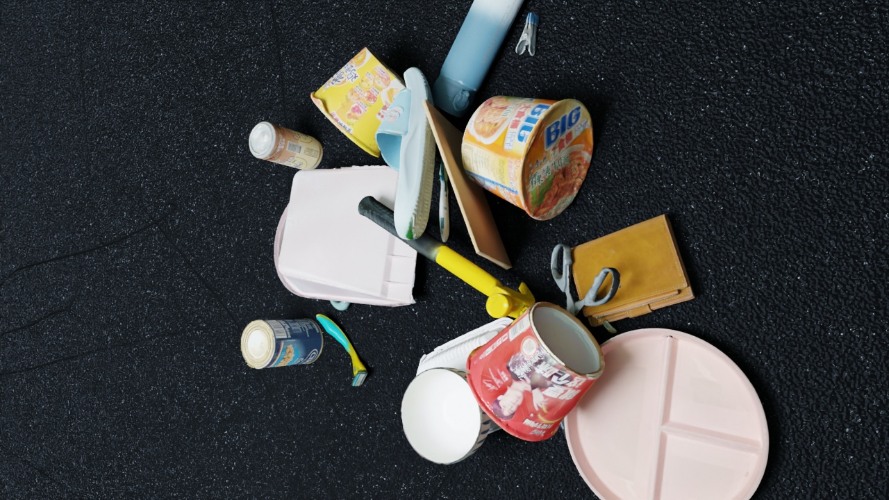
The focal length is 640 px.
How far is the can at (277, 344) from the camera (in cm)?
101.5
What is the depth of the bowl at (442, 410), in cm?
80.3
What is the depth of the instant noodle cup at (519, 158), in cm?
80.7
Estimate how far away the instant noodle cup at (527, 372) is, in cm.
74.0
